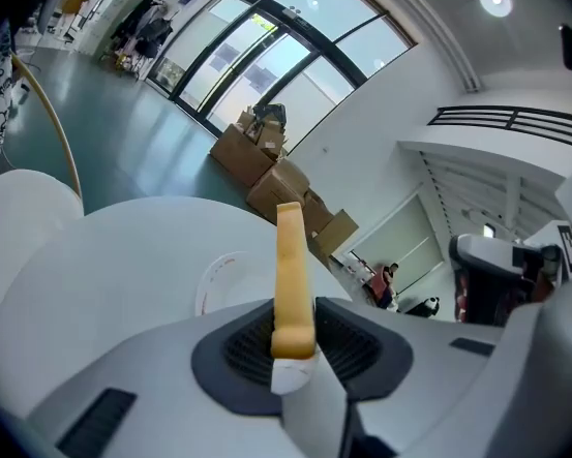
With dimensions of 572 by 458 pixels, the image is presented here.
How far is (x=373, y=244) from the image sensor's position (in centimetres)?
337.1

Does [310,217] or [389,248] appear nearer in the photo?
[310,217]

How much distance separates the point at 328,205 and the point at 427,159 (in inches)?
85.64

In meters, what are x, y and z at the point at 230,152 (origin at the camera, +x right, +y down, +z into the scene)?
(-0.776, -1.043, 1.955)

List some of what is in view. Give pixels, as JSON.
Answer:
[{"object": "white plate", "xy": [224, 279]}]

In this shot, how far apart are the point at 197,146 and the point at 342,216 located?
276.9cm

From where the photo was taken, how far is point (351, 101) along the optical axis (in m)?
2.029

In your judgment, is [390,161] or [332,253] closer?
[390,161]

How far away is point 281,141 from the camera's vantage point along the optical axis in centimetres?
202.2

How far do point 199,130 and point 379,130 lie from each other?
314.1 centimetres

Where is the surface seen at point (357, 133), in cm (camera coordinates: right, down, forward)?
(121.8, -164.7, 227.0)

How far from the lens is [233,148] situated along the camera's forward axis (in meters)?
1.928

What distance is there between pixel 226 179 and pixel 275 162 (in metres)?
0.706

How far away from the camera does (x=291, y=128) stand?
8.221ft

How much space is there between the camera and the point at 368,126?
2191mm

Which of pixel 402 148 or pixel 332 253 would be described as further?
pixel 332 253

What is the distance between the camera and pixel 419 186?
260.8 cm

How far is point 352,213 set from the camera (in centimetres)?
298.2
